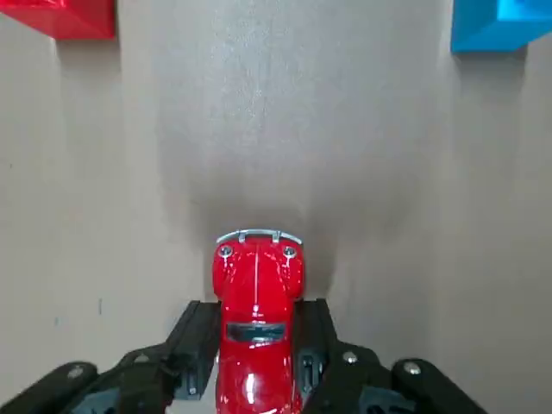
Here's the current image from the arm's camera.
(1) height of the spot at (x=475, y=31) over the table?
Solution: around 2.0 cm
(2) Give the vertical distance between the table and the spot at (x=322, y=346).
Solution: around 7.2 cm
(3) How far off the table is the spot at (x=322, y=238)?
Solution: around 0.0 cm
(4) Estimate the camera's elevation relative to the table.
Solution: around 17.6 cm
